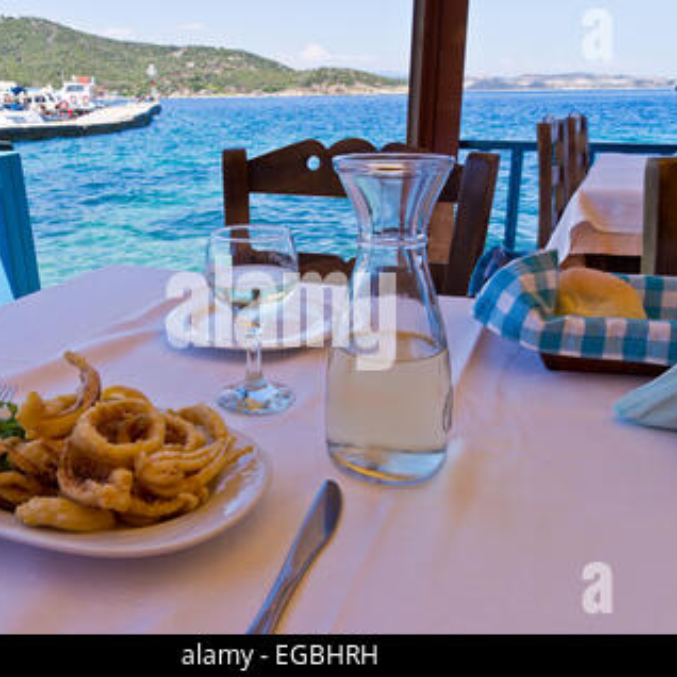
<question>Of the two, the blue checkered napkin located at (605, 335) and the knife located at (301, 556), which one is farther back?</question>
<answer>the blue checkered napkin</answer>
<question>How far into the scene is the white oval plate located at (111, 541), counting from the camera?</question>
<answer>43.6 cm</answer>
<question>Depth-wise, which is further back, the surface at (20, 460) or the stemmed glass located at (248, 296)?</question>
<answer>the stemmed glass located at (248, 296)</answer>
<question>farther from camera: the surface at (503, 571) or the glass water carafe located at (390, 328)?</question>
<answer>the glass water carafe located at (390, 328)</answer>
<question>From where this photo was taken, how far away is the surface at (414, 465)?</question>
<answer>53.9 cm</answer>
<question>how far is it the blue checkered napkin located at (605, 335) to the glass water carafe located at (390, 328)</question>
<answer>23.4 cm</answer>
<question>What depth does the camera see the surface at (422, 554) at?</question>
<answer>46.8 cm</answer>
